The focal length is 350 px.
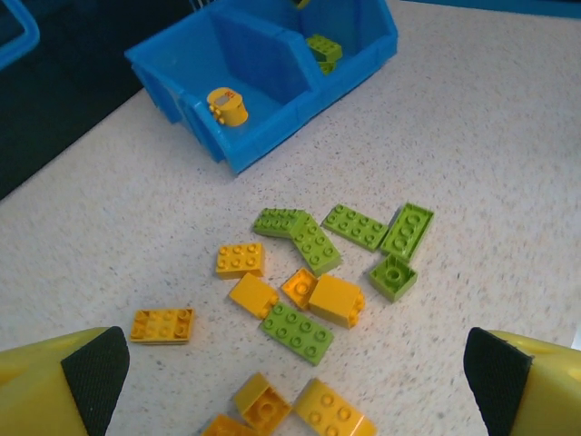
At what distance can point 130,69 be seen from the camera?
0.623 metres

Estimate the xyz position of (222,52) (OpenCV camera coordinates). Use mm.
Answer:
(-111, -270, 575)

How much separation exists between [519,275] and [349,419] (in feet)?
0.667

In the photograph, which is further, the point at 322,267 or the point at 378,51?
the point at 378,51

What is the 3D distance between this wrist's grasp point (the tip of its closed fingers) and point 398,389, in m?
0.243

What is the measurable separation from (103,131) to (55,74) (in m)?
0.102

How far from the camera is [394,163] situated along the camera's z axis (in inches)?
16.97

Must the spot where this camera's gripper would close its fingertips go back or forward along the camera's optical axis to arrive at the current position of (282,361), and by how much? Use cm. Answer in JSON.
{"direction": "forward", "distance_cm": 22.9}

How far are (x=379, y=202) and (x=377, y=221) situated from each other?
2.6 cm

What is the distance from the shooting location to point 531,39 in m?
0.516

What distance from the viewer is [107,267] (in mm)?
424

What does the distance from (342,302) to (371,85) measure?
0.352 meters

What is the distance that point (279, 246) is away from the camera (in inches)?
15.53

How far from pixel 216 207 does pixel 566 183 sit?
1.289ft

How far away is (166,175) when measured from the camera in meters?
0.498

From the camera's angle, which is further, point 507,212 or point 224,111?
point 224,111

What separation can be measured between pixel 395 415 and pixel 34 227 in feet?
1.679

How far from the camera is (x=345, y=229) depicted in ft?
1.239

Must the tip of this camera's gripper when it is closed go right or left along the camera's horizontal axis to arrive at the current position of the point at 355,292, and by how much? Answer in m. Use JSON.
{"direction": "right", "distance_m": 0.056}

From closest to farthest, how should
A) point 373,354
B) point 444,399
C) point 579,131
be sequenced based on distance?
point 444,399, point 373,354, point 579,131

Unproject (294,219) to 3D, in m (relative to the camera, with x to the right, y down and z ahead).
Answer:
(0.004, 0.002, 0.371)

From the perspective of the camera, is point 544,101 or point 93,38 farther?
point 93,38

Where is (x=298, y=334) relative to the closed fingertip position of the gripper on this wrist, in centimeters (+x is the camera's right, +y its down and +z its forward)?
(0.6, 7.3, 23.1)

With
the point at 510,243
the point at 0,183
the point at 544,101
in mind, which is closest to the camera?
the point at 510,243

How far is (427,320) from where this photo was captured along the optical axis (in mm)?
318

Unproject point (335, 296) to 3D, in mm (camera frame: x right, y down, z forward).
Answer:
(40, 70, 315)

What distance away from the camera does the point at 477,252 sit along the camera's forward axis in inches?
13.62
